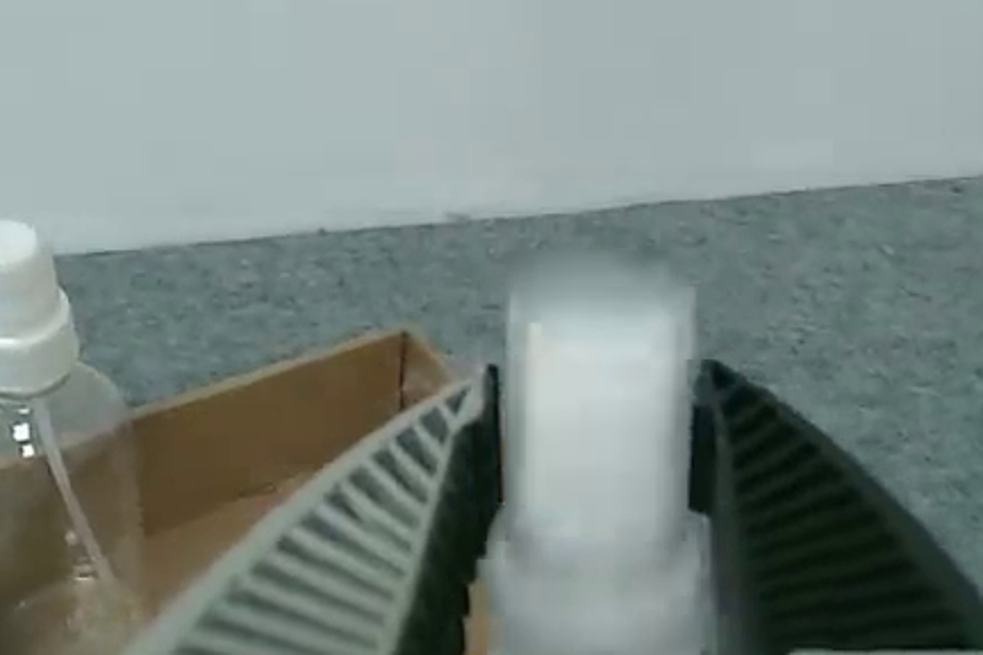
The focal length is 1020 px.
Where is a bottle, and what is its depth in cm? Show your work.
Pixel: (597, 553)
Edges: (501, 510), (688, 510)
Apparent size = 688 − 501 = 187 px
True size ≈ 2.1 cm
Depth = focal length × true size ÷ apparent size = 1020 × 2.1 ÷ 187 = 11.5 cm
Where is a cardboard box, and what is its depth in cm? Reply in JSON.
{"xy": [228, 446], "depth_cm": 37.4}
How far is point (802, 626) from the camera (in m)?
0.08
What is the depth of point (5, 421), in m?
0.27
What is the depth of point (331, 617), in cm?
8.4
